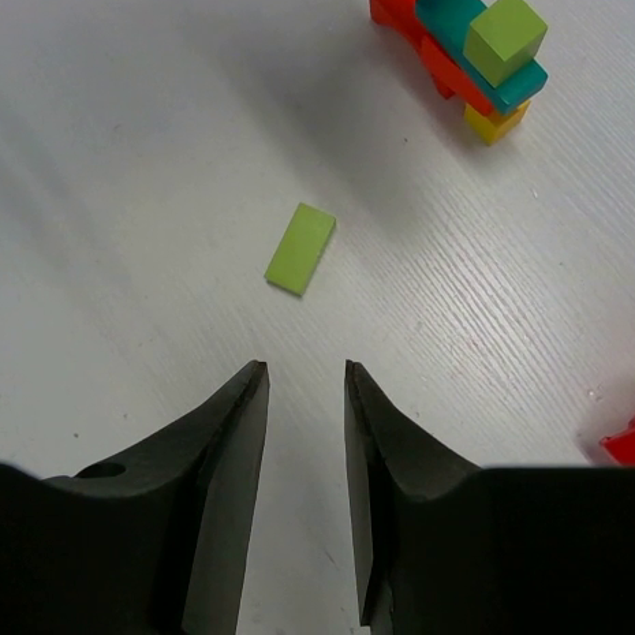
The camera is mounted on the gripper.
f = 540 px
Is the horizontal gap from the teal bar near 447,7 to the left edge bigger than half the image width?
yes
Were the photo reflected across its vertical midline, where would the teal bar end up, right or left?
left
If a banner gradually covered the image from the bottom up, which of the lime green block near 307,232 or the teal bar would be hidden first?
the lime green block
